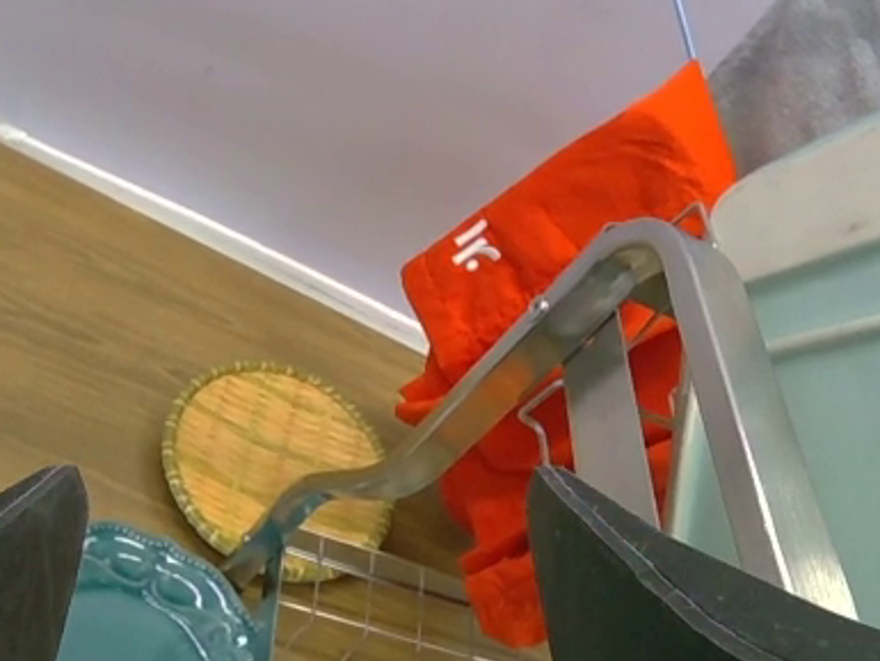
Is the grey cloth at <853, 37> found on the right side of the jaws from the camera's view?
yes
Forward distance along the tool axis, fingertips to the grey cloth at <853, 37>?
338 mm
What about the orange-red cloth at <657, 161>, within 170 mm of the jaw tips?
no
